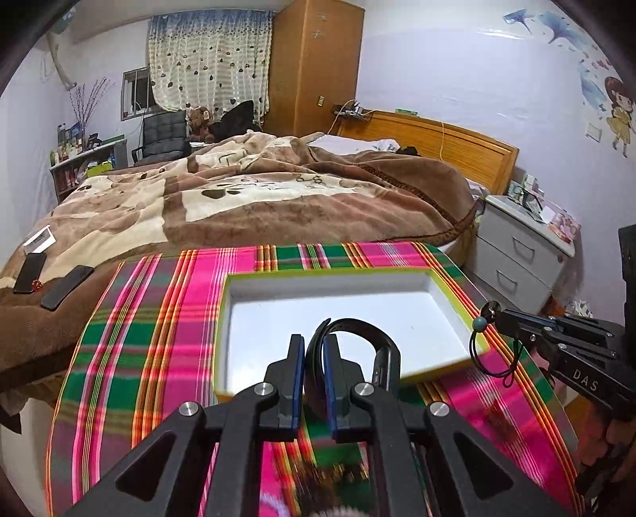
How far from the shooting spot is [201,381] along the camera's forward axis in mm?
198

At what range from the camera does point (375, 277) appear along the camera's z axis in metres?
0.317

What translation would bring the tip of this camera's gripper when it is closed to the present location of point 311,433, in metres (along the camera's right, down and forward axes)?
(-0.003, 0.094, 0.042)

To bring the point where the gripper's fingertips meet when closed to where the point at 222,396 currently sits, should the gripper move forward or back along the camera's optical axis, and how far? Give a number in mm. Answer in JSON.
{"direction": "forward", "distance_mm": 31}

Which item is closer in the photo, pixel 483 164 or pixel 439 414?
pixel 439 414

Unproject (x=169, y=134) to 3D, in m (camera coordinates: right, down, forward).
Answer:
(-1.373, -1.357, 1.708)

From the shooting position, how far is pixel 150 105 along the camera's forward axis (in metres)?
1.519

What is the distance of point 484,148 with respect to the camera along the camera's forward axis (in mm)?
911

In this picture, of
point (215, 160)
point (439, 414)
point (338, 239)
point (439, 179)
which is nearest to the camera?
point (439, 414)

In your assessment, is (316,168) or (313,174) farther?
(316,168)

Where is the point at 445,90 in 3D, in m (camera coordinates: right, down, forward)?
(0.803, -1.158, 1.006)

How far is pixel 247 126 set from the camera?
2042 millimetres

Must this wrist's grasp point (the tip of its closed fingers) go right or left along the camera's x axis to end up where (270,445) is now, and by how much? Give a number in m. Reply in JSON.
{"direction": "left", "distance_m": 0.036}

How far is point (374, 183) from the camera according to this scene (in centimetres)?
92.0

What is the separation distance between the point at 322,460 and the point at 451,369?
15.8cm

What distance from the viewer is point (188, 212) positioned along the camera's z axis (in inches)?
24.15

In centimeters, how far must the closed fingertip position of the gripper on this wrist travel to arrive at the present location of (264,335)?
13.5

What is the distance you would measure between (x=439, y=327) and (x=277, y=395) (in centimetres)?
26.8

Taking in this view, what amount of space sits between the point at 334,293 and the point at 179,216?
530 mm

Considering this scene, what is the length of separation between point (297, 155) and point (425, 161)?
0.663m

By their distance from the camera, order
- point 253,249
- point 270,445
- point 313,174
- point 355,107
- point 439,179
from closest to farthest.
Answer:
point 270,445 < point 253,249 < point 439,179 < point 313,174 < point 355,107

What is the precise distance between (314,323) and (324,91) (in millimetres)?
2060

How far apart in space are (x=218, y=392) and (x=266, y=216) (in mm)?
521

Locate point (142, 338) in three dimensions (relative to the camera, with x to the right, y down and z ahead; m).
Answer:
(-0.196, 0.069, 0.221)

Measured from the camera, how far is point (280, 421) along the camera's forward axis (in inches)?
2.67

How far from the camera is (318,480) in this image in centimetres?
13.8

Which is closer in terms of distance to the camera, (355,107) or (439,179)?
(439,179)
